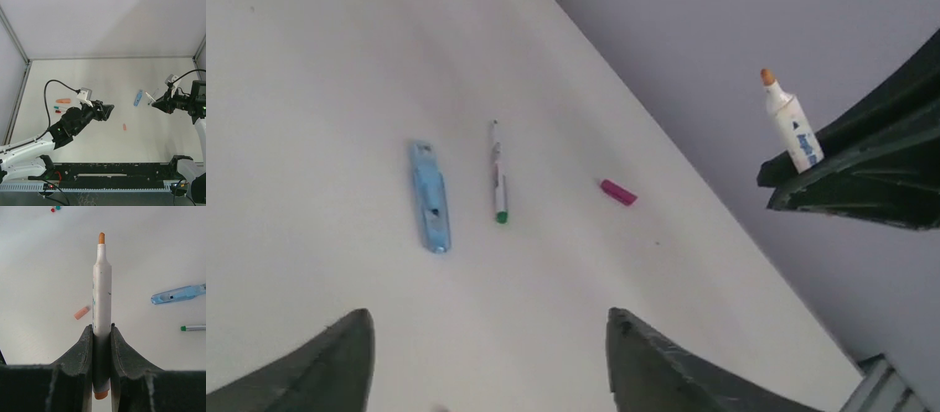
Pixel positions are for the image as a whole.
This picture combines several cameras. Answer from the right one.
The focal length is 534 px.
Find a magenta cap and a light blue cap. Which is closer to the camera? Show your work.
Magenta cap: at (617, 192), depth ≈ 58.3 cm
Light blue cap: at (429, 195), depth ≈ 46.1 cm
Compare the depths: 46.1 < 58.3
Closer to the camera: light blue cap
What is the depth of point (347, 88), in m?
0.501
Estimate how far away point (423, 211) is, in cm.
45.3
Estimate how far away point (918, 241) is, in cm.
59.1
